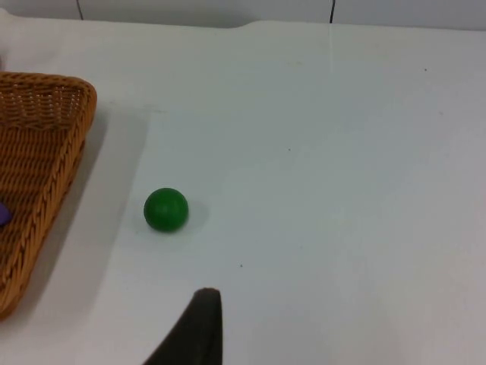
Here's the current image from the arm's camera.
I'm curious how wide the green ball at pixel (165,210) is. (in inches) ~1.7 inches
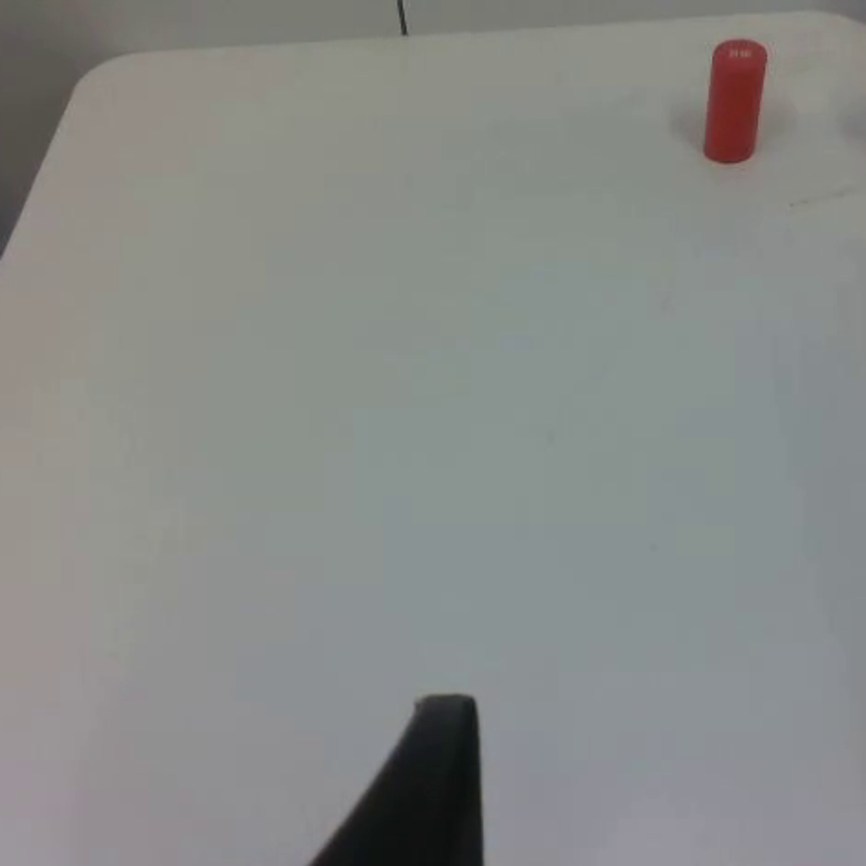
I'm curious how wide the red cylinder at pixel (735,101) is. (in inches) ~1.1 inches
